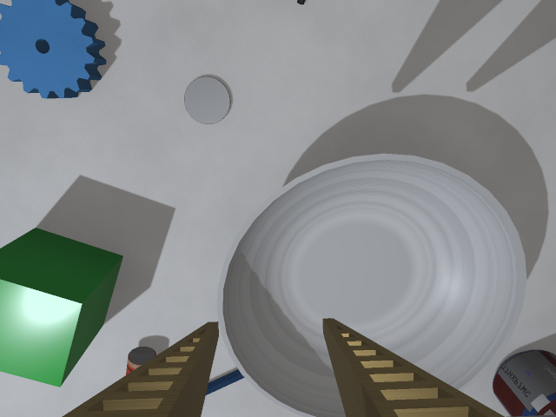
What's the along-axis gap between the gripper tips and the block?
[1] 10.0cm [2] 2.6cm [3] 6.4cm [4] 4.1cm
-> [3]
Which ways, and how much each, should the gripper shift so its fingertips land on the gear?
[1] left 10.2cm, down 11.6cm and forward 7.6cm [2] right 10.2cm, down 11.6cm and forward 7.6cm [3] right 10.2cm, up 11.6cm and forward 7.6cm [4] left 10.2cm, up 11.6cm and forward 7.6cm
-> [4]
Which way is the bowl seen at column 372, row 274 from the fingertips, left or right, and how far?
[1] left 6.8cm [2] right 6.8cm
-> [2]
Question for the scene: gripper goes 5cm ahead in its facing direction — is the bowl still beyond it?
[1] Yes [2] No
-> [1]
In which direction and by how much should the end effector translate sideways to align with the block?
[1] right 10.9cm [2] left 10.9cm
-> [2]
